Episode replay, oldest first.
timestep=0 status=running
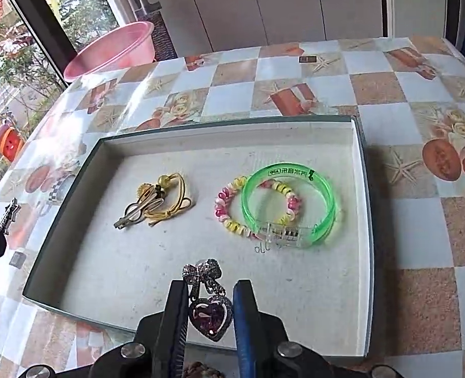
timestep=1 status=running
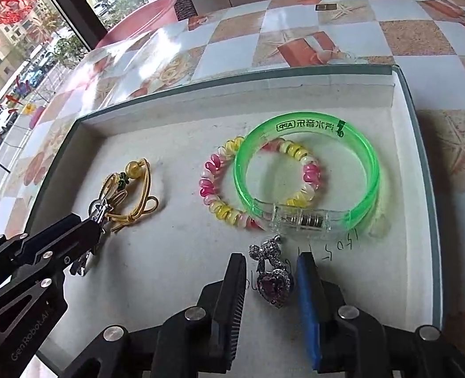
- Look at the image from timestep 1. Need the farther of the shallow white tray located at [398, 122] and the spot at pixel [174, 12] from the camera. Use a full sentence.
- Comparing how far the shallow white tray located at [398, 122] and the spot at pixel [174, 12] are from the camera, the farther is the spot at pixel [174, 12].
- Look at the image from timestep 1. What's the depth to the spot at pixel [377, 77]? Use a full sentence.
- The distance from the camera to the spot at pixel [377, 77] is 13.9 centimeters.
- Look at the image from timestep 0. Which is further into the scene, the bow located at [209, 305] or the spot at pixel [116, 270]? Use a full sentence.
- Between the bow located at [209, 305] and the spot at pixel [116, 270], the greater distance from the camera belongs to the spot at pixel [116, 270].
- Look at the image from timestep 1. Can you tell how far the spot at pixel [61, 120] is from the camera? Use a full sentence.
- The camera is separated from the spot at pixel [61, 120] by 34.0 centimeters.
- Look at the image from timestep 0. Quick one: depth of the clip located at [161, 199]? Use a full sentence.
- By my estimate, the clip located at [161, 199] is 30.1 centimeters from the camera.
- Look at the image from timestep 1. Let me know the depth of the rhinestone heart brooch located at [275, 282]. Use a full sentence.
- The image puts the rhinestone heart brooch located at [275, 282] at a depth of 12.0 centimeters.
